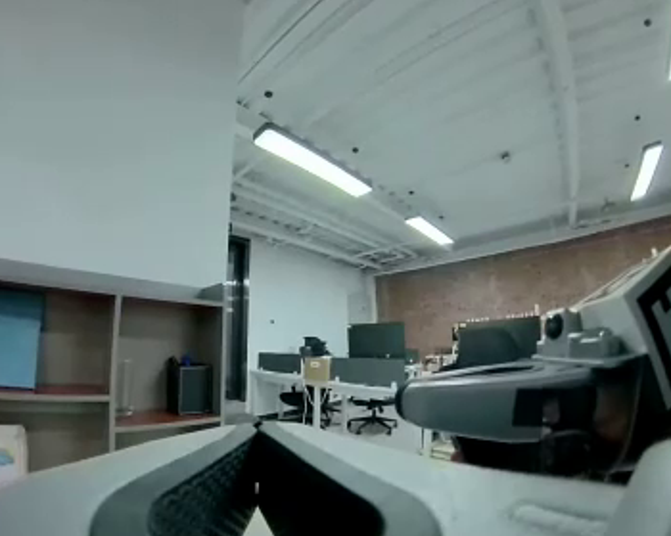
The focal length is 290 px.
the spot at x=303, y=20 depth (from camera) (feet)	4.7
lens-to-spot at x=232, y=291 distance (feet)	12.3
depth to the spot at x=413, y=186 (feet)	11.4
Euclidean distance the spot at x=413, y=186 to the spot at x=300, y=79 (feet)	6.6
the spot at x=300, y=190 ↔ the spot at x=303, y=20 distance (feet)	6.6
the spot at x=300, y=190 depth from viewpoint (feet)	10.9
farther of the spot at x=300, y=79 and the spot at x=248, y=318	spot at x=248, y=318
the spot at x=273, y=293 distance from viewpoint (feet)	13.8
